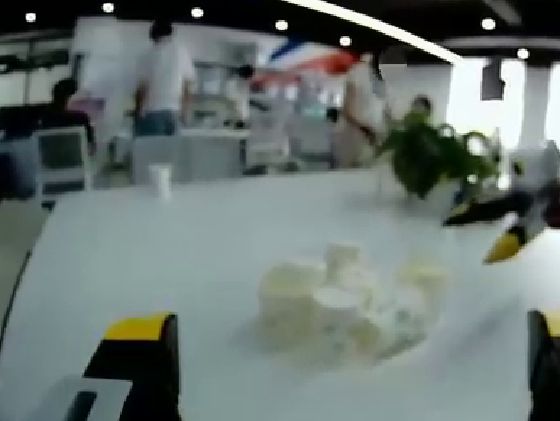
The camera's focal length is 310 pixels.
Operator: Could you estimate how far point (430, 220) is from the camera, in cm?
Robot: 79.2
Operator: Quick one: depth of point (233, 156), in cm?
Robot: 121.7
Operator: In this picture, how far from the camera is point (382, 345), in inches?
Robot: 12.5
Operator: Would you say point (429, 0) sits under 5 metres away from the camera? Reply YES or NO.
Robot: YES
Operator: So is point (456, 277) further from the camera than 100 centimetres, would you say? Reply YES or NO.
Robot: NO
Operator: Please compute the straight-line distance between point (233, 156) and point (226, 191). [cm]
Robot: 24.8
